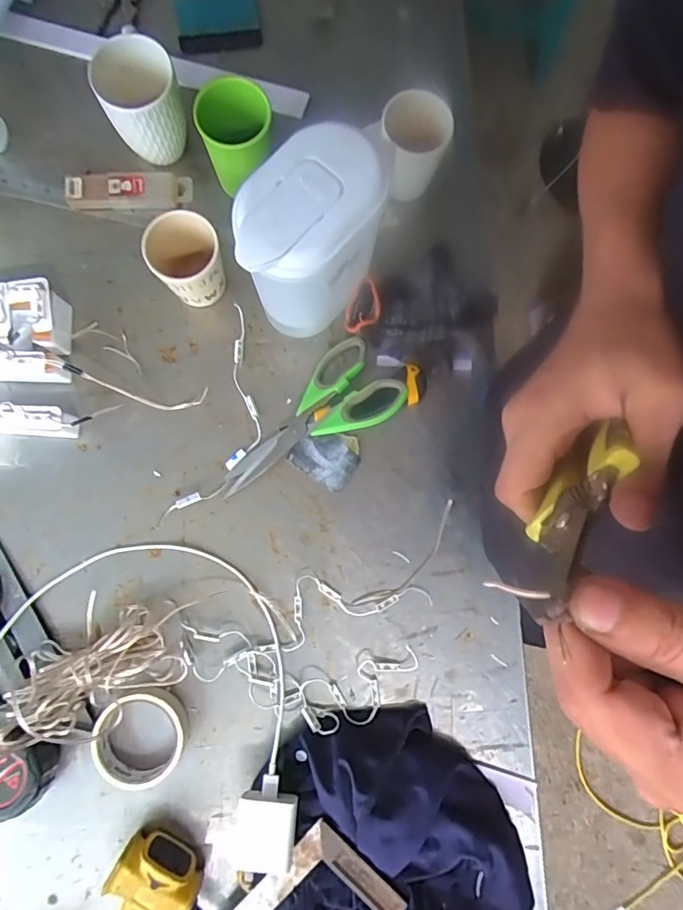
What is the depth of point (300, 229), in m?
0.445
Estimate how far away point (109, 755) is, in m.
0.498
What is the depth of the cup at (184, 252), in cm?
52.9
